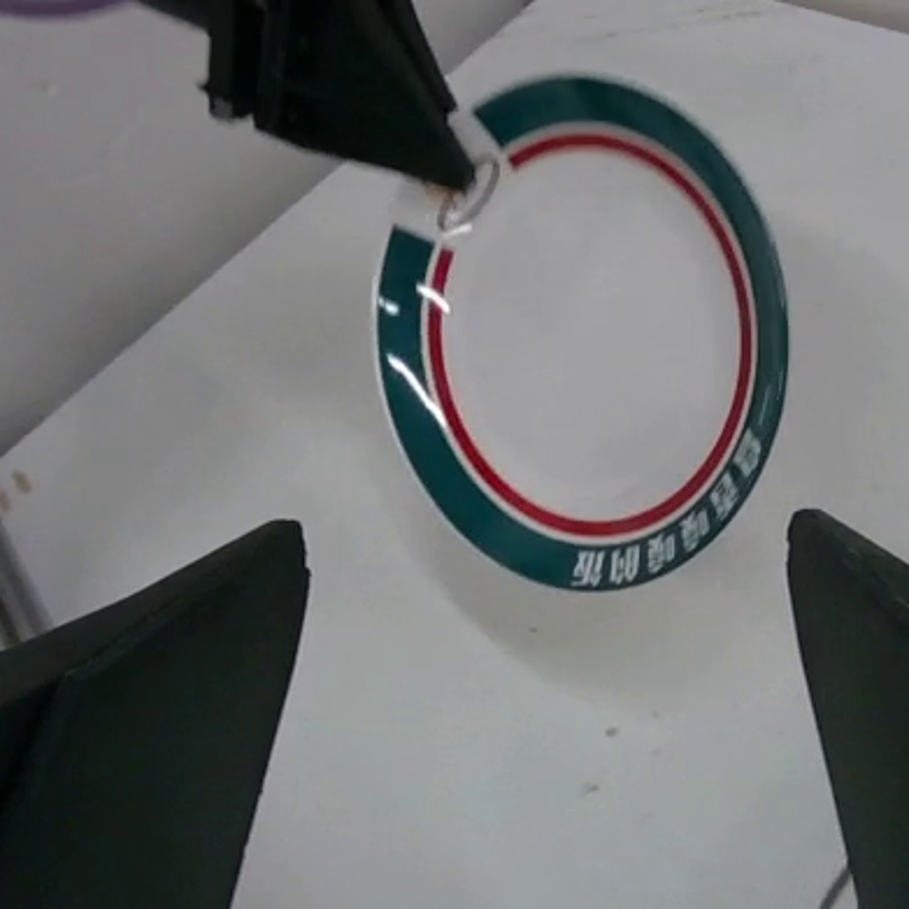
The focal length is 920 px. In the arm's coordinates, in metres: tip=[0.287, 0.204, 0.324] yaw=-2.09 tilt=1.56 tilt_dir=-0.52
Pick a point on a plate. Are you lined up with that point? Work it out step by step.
Plate: pixel (582, 315)
Spot straight below the gripper: (791, 904)
Gap right in the picture ≈ -0.032 m
Gap up in the picture ≈ 0.180 m
Picture right, in the arm's axes = (cos(yaw), sin(yaw)) = (cos(-2.09), sin(-2.09)) = (-0.496, -0.868)
Picture up, in the arm's axes = (-sin(yaw), cos(yaw)) = (0.868, -0.496)
Move = gap right · picture right + gap up · picture up = -0.032 · (-0.496, -0.868) + 0.180 · (0.868, -0.496) = (0.172, -0.062) m
New position = tip + move = (0.287, 0.204) + (0.172, -0.062) = (0.459, 0.142) m
Length of the move = √(0.172² + (-0.062)²) = 0.183 m
Lined up (within 0.02 m)? 0.183 ≥ 0.02, so no
